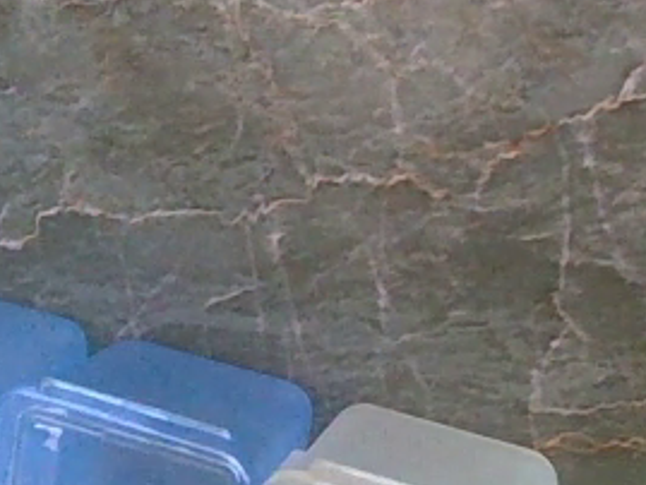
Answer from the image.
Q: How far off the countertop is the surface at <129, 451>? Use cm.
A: 1.7
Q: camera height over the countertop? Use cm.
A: 10.2
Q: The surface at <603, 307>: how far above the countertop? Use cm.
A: 0.0
